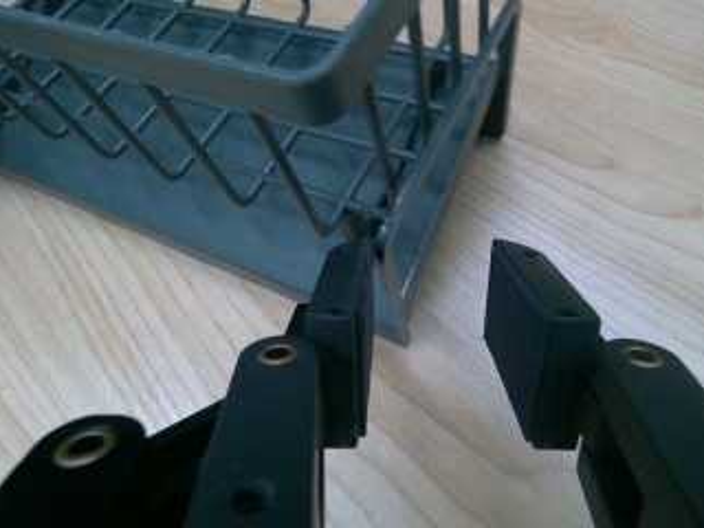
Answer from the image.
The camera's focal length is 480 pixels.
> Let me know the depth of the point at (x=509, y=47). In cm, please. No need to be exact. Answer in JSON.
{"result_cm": 14}
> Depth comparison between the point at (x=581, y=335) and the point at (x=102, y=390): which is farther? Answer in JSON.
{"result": "point at (x=102, y=390)"}
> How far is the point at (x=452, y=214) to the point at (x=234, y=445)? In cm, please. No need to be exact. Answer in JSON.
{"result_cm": 13}
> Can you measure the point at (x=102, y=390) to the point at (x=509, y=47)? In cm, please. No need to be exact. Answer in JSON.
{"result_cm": 18}
